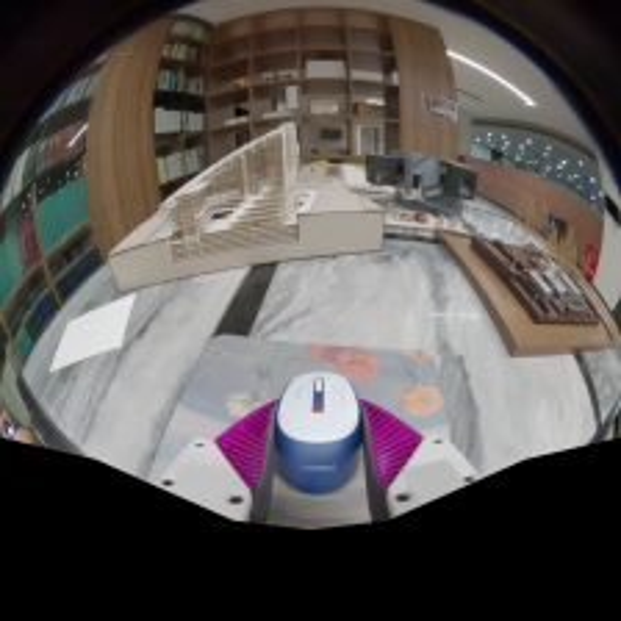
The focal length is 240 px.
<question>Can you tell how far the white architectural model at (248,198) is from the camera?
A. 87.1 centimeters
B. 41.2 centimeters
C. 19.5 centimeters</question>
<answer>B</answer>
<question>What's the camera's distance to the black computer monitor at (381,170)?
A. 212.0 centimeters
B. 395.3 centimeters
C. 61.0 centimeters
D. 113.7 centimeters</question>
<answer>C</answer>
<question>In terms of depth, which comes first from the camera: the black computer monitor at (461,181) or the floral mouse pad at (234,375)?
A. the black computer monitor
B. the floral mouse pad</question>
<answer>B</answer>
